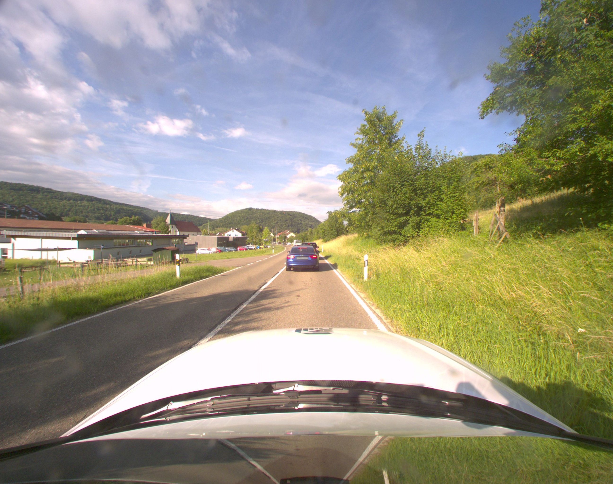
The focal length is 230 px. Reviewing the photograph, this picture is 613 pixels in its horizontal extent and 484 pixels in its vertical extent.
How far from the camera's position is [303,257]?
1172 centimetres

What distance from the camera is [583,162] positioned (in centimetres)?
576

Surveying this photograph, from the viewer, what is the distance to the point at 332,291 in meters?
7.18

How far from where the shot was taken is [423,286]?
583 centimetres

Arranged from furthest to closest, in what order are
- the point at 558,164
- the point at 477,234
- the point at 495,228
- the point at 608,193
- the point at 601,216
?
the point at 477,234 → the point at 495,228 → the point at 601,216 → the point at 608,193 → the point at 558,164

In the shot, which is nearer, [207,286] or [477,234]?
[207,286]

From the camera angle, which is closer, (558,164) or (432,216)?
(558,164)

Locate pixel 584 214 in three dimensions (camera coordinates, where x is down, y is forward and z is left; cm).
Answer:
(-65, 577, -689)

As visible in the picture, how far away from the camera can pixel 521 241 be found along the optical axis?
6.83 metres

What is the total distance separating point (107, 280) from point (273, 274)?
6.13m

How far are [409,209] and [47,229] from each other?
73726 millimetres

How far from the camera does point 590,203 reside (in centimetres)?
582

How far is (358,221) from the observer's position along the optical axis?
929 inches

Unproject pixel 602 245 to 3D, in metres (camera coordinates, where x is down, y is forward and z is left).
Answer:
(0.10, 4.84, -6.16)

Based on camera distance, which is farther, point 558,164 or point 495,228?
point 495,228

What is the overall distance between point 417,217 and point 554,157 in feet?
33.6

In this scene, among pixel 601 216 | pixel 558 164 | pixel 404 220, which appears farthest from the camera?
pixel 404 220

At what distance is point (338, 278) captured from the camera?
958 cm

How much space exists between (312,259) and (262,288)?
4495mm

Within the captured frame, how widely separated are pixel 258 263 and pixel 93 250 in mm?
42588

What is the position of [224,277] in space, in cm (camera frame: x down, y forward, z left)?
(163, 1021, 382)

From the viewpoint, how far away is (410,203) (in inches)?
564

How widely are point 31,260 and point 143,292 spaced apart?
46078 mm
